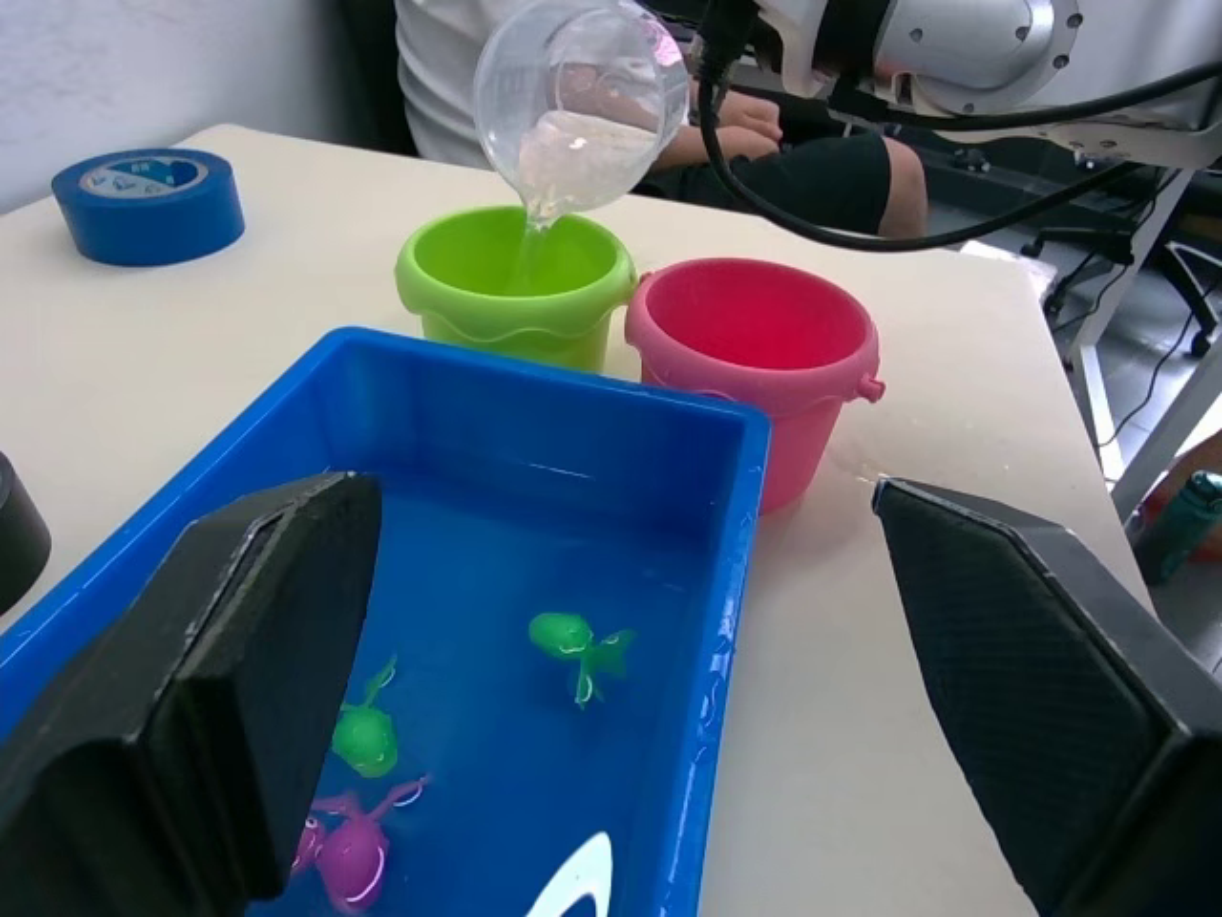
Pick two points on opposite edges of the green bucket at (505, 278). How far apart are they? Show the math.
True size ≈ 11.0 cm
Edges: (397, 258), (622, 301)
Size in pixels = sqrt((622 - 397)^2 + (301 - 258)^2) = 229 px
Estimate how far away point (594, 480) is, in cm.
32.4
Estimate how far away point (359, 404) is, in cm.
33.5
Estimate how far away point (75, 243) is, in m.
0.549
